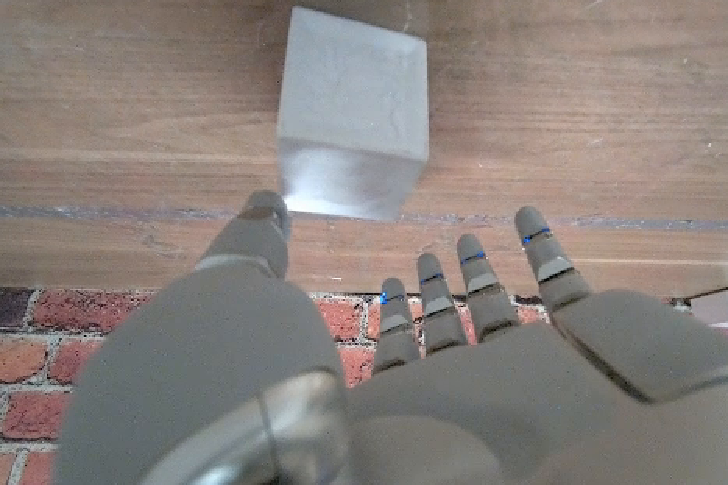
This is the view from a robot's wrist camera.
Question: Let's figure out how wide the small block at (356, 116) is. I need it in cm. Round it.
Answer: 5 cm

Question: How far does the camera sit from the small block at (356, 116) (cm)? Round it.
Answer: 12 cm

